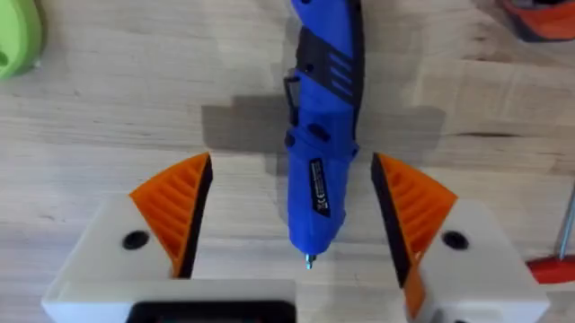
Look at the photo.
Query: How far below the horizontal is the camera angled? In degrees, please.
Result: 63
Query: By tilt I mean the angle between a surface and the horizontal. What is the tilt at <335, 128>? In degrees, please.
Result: 11
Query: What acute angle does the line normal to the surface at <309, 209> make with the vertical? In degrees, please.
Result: 12
